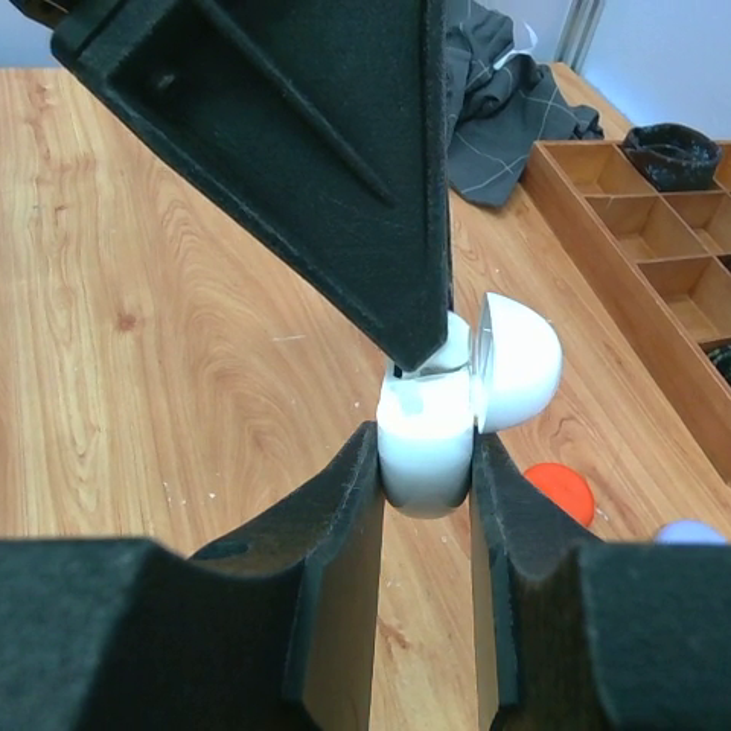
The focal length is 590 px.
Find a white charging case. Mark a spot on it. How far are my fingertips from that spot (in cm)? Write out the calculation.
Where the fingertips would meet: at (429, 439), depth ≈ 14.9 cm
White charging case: at (488, 381), depth ≈ 11.8 cm
Ahead = object depth - fingertip depth = 11.8 - 14.9 = -3.1 cm
Right of the fingertips ≈ 1.3 cm
Down from the fingertips ≈ -1.6 cm
Total distance = √(ahead² + right² + down²) = √((-3.1)² + 1.3² + (-1.6)²) = 3.7 cm
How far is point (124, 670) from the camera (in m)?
0.036
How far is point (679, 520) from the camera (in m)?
0.378
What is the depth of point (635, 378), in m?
0.451
